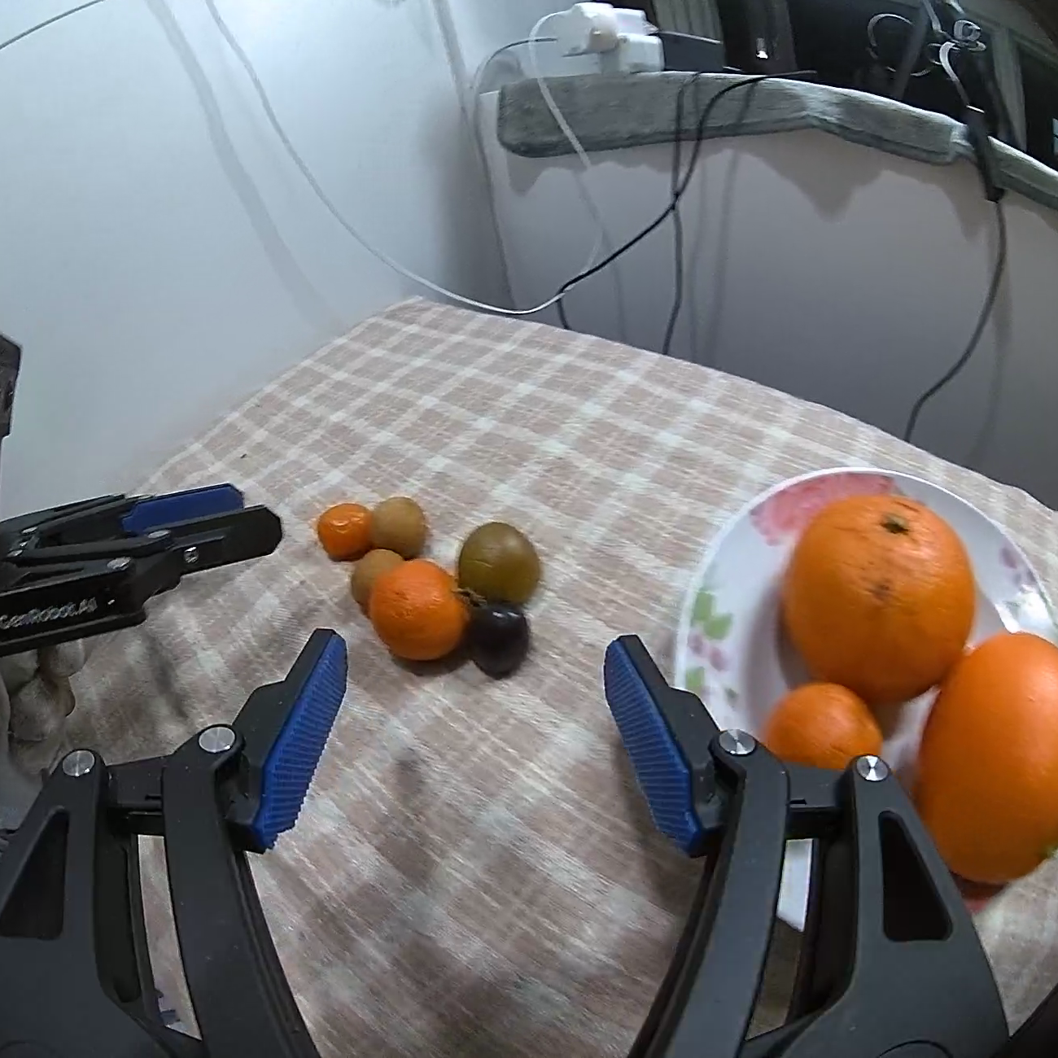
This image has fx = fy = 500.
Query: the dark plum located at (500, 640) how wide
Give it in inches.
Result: 0.9 inches
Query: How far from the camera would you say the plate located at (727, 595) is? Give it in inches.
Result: 5.9 inches
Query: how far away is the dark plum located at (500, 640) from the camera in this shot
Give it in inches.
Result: 6.7 inches
